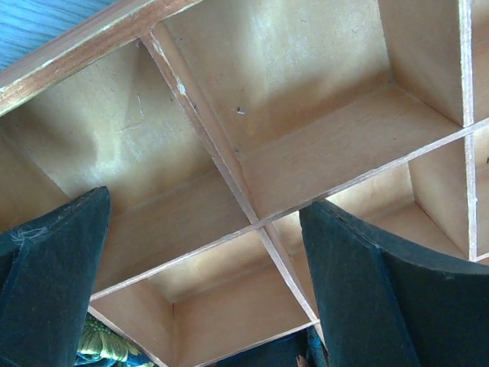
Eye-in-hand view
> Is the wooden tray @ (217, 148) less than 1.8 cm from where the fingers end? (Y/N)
N.
